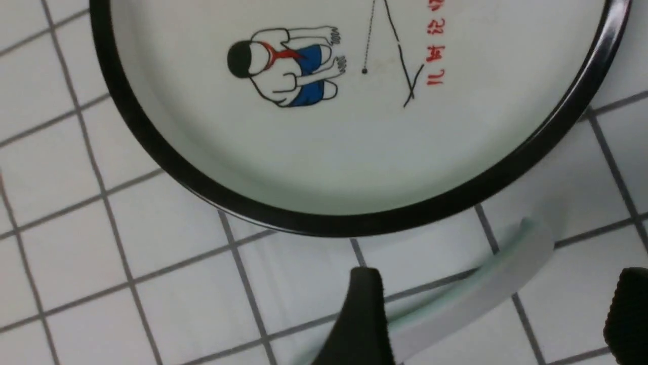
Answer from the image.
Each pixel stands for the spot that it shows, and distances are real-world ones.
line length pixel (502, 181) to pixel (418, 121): 4.0 centimeters
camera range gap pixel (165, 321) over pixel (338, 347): 10.1 centimeters
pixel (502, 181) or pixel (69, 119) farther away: pixel (69, 119)
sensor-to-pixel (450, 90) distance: 16.7 centimeters
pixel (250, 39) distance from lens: 17.4 centimeters
